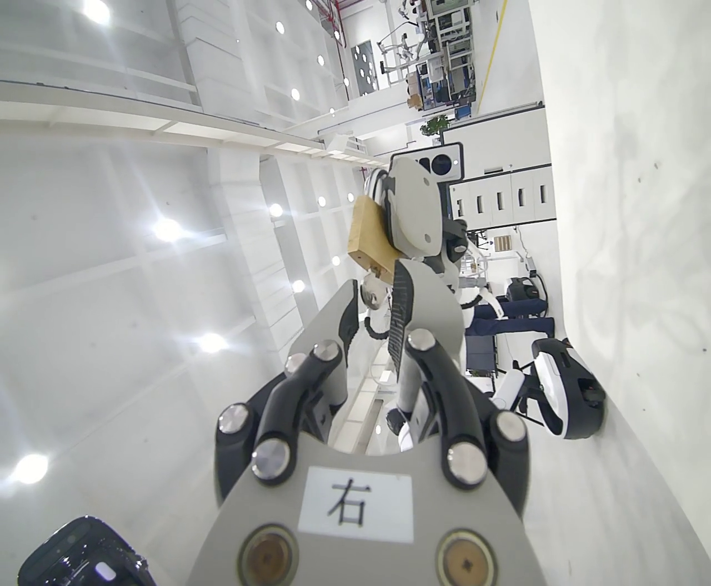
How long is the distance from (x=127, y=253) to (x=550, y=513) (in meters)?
6.068

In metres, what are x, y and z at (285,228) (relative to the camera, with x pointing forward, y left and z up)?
(4.959, 1.383, 0.951)

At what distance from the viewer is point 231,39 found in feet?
13.046

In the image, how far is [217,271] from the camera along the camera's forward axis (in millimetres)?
4008

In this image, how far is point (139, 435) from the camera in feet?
9.430

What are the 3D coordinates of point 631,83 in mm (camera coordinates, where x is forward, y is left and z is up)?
(176, -200, 144)

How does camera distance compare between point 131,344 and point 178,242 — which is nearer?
point 131,344

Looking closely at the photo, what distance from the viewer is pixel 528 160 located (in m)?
1.787

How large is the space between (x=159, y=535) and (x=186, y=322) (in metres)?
2.649

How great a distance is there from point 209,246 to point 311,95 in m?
4.268

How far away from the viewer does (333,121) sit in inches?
228.80

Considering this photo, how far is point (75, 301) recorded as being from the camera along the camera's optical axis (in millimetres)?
2549

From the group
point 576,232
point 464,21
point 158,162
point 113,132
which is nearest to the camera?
point 576,232

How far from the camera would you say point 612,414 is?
5.847 ft

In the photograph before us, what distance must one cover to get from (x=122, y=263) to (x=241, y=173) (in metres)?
2.127

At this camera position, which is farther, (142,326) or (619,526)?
(142,326)

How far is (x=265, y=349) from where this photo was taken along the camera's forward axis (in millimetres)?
4645

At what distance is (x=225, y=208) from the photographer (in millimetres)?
3925

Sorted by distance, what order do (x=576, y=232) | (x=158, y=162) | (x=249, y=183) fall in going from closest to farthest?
(x=576, y=232) → (x=158, y=162) → (x=249, y=183)

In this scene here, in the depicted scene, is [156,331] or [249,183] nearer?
[156,331]

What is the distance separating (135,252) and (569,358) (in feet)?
15.257

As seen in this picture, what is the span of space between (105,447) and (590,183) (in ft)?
13.877

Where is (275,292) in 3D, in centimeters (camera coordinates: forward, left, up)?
(458.9, 146.4, -23.8)
